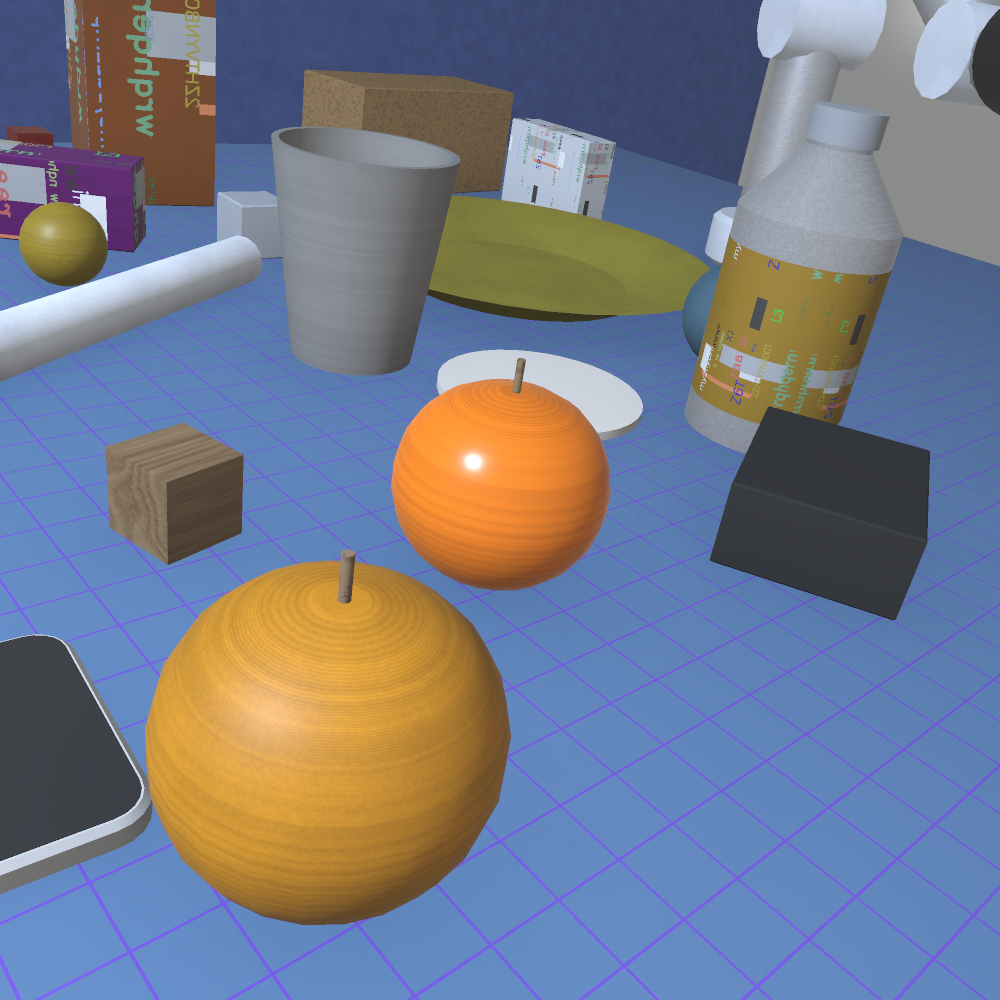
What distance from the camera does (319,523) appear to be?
33.0 cm

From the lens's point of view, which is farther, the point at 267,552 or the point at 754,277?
the point at 754,277

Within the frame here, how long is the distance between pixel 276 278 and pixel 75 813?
0.397 metres

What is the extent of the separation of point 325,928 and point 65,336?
0.951 feet

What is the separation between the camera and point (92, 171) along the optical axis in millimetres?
530

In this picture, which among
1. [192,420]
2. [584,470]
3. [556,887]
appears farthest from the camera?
[192,420]

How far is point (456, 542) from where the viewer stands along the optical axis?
28.1 centimetres

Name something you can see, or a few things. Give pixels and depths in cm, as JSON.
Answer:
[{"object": "block", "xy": [250, 220], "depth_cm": 56.1}, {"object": "box", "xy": [828, 512], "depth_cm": 32.3}]

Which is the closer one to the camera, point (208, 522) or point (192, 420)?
point (208, 522)

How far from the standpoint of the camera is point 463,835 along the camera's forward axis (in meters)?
0.181

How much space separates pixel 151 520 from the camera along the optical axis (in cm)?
29.4

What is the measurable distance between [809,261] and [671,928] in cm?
27.3

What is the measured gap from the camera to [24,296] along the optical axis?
18.56 inches

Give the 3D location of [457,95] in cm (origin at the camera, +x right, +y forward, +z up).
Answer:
(-3.3, 76.8, 31.3)

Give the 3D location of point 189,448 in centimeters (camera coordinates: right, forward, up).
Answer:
(-9.5, 30.3, 1.6)

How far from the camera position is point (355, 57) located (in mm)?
3726

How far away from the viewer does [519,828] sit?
22.7cm

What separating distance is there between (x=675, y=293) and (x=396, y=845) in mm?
476
